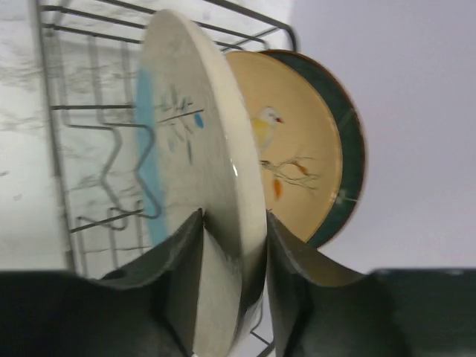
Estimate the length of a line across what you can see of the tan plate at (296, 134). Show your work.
True span: about 13.6 cm
Opposite edges: (272, 58), (317, 228)
Span in the image = sqrt((317 - 272)^2 + (228 - 58)^2) = 176 px
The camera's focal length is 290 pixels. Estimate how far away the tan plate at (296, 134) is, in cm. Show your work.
Depth = focal length * true span / span in the image = 290 * 13.6 / 176 = 22.4 cm
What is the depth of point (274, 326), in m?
0.11
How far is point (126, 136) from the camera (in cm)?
31.1
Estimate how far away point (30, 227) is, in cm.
25.8
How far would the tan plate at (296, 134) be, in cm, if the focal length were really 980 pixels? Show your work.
Depth = focal length * true span / span in the image = 980 * 13.6 / 176 = 75.7 cm
